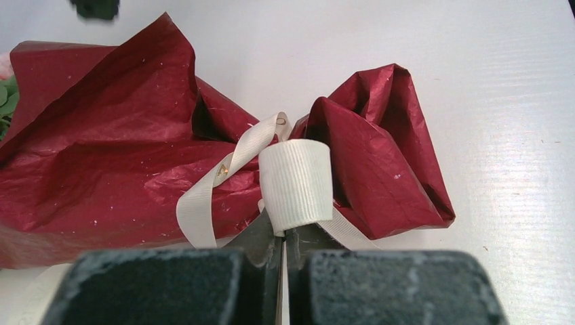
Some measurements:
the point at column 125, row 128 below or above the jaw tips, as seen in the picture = above
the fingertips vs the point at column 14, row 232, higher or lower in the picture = higher
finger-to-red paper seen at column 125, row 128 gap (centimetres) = 17
